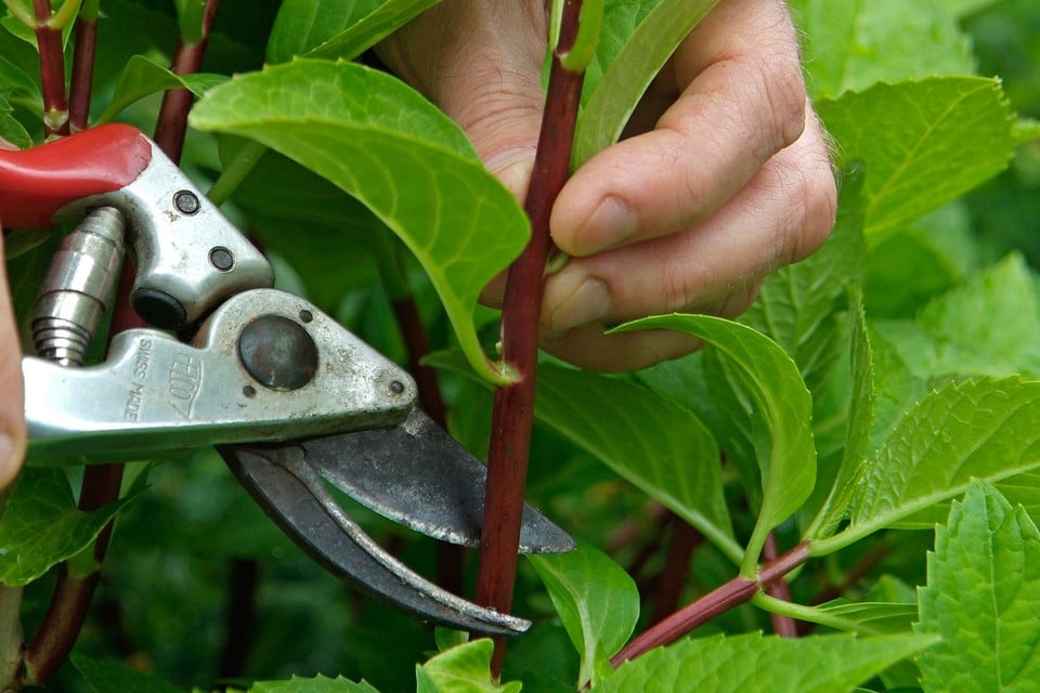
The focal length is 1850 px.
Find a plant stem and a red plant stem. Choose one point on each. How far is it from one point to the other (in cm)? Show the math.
Plant stem: at (106, 476), depth: about 40.6 cm
Red plant stem: at (712, 605), depth: about 38.7 cm
Difference in the image plane: about 13.4 cm
Depth difference = 40.6 - 38.7 = 1.9 cm
Distance = sqrt(difference in the image plane^2 + depth difference^2) = sqrt(13.4^2 + 1.9^2) = 13.5 cm
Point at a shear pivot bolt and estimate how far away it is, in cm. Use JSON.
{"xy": [277, 353], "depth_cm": 37.9}
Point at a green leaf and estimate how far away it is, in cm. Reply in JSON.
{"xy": [386, 170], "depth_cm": 31.6}
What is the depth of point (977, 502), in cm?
35.9
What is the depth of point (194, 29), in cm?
40.9
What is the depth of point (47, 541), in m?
0.38
